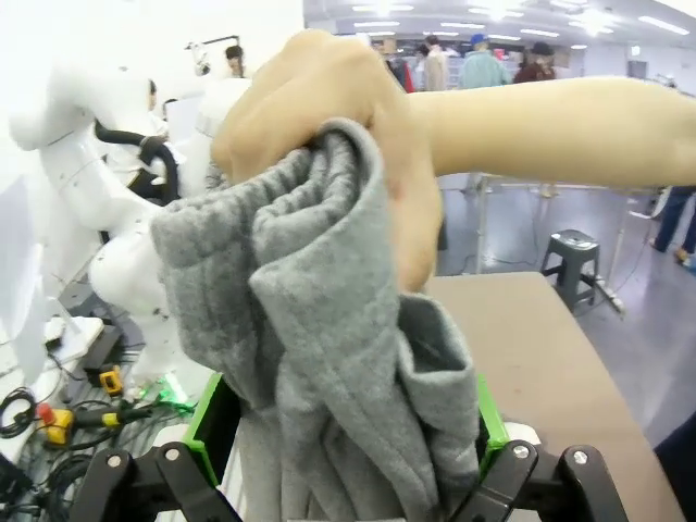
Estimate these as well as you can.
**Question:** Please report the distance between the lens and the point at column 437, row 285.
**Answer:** 0.881 m

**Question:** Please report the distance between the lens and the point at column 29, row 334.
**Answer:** 0.629 m

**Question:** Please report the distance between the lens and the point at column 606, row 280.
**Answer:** 2.230 m

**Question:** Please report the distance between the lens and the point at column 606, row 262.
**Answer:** 2.568 m

